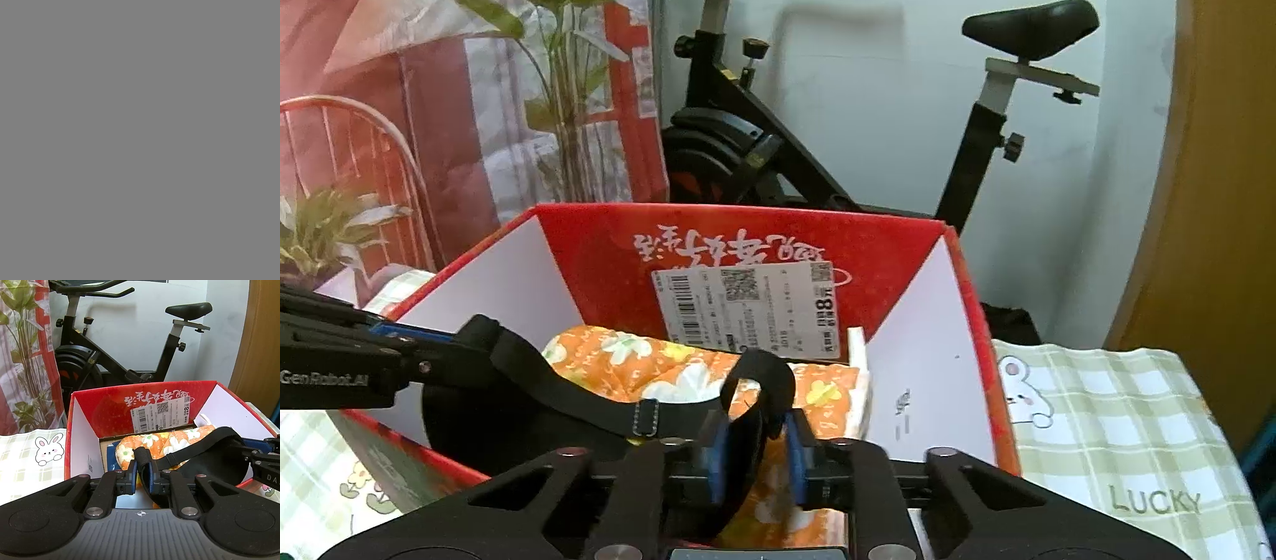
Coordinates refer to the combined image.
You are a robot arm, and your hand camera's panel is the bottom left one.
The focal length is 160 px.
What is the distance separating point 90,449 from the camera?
25.1cm

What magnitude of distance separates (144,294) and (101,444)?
1.028 m

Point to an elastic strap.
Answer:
(202,447)

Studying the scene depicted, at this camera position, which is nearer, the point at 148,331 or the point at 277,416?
the point at 277,416

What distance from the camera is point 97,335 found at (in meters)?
1.008

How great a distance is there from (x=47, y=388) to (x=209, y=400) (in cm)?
72.9

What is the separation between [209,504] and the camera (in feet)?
0.213

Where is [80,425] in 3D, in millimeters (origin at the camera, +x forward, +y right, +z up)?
(241, -94, -8)

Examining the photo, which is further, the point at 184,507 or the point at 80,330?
the point at 80,330

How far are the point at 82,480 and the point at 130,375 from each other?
0.682 meters

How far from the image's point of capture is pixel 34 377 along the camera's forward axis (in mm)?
594

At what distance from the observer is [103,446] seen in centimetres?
32.5

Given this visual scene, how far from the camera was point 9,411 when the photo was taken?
1.488 ft

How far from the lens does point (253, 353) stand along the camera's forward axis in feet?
1.569

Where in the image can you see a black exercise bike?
(107, 359)

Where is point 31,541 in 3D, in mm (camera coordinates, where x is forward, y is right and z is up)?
(33, -38, -41)

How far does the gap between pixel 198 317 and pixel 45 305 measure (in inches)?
29.27

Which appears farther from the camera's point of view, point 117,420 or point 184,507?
point 117,420

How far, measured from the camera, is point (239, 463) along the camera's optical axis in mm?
177
